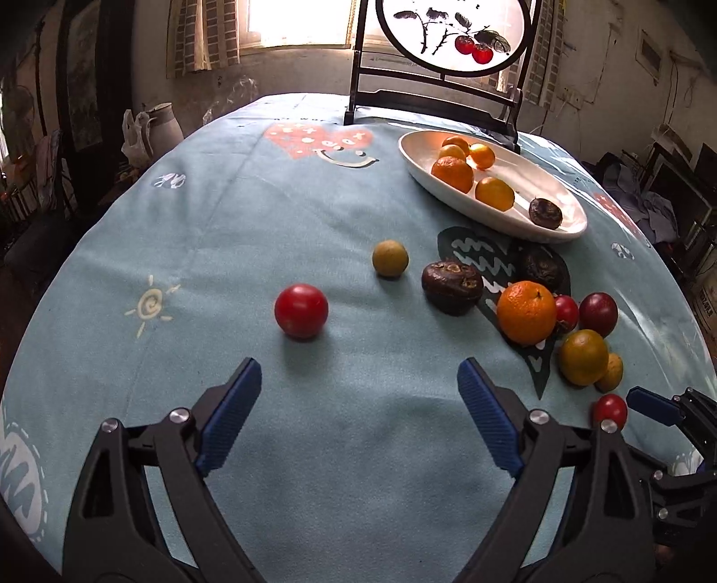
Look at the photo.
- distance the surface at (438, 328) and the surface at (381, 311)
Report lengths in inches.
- ~1.5 in
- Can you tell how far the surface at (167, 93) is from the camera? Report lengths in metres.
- ~0.845 m
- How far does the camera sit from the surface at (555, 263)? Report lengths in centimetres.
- ~19.7 cm
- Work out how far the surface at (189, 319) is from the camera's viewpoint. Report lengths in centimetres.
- ~15.1 cm
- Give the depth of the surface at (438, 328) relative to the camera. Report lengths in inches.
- ~6.7 in
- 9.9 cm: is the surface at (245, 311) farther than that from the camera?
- Yes
